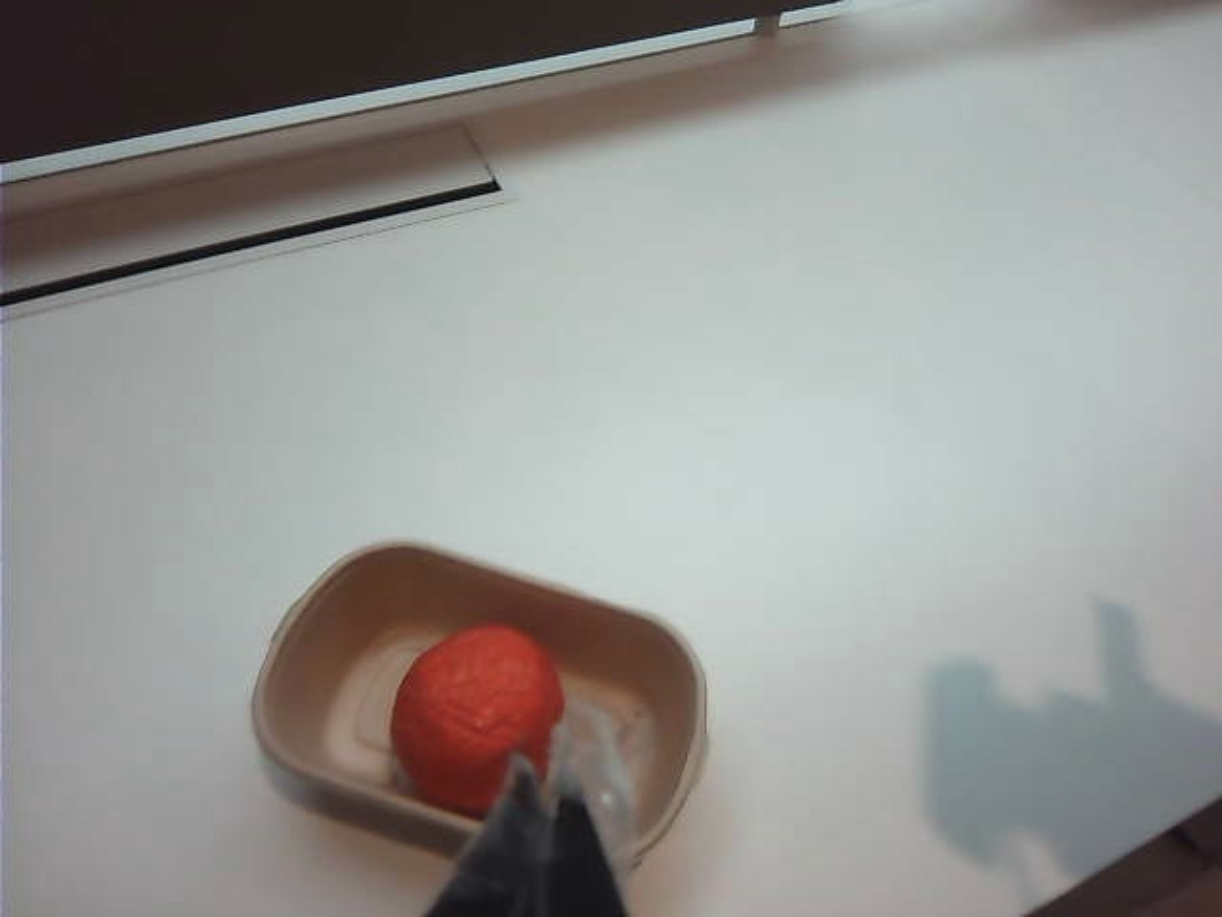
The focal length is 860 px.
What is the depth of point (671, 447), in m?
0.517
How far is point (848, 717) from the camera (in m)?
0.419
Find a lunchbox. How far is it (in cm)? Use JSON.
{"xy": [308, 652], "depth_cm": 39.5}
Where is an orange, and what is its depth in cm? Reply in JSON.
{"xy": [474, 717], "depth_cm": 33.9}
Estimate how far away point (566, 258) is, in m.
0.619
